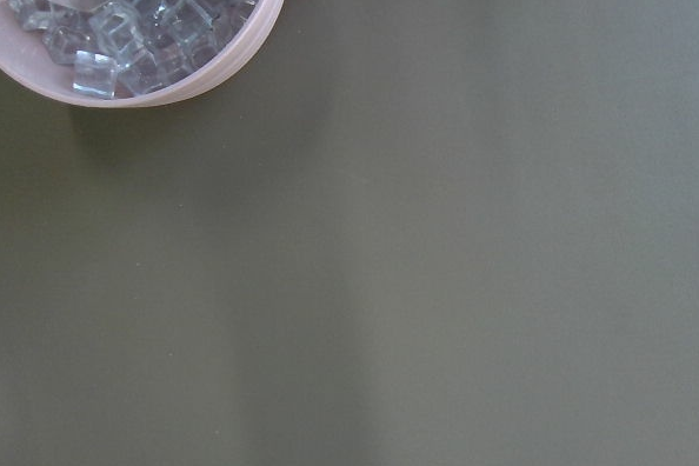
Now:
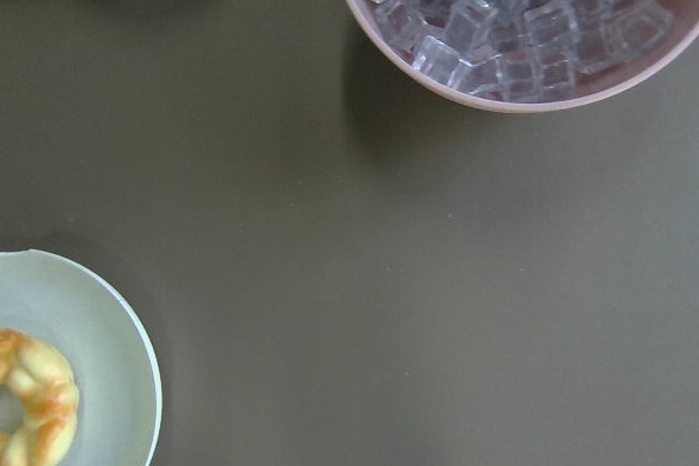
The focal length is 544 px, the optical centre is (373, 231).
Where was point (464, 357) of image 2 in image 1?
[220, 330]
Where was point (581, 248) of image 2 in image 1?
[301, 211]
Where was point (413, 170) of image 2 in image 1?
[143, 170]
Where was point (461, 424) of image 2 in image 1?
[231, 391]
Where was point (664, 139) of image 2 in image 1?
[352, 96]
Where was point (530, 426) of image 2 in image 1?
[289, 382]
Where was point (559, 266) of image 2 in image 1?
[285, 231]
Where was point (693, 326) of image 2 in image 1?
[412, 262]
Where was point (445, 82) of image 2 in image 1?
[105, 90]
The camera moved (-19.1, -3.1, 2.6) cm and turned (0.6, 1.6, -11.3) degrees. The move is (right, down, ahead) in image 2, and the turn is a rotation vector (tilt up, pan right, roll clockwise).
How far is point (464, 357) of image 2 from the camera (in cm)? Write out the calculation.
Same point in image 1: (220, 330)
Lens distortion: small
Corrected for the turn = (220, 330) rotated by (-0.6, -1.6, 11.3) degrees = (186, 303)
Parallax in x = 186 - 464 = -278 px
Pixels from centre = 186 - 373 = -187 px
Depth = (focal length · move right - pixels from centre · move ahead) / parallax = (544 · (-19.1) - (-187) · 2.6) / (-278) = (-10390.4 - (-486.2)) / (-278) = -9904.2 / (-278) = 35.6 cm
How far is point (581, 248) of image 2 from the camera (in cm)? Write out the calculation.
Same point in image 1: (301, 211)
Lens distortion: small
Corrected for the turn = (301, 211) rotated by (-0.6, -1.6, 11.3) degrees = (290, 201)
Parallax in x = 290 - 581 = -291 px
Pixels from centre = 290 - 373 = -83 px
Depth = (focal length · move right - pixels from centre · move ahead) / parallax = (544 · (-19.1) - (-83) · 2.6) / (-291) = (-10390.4 - (-215.8)) / (-291) = -10174.6 / (-291) = 35.0 cm
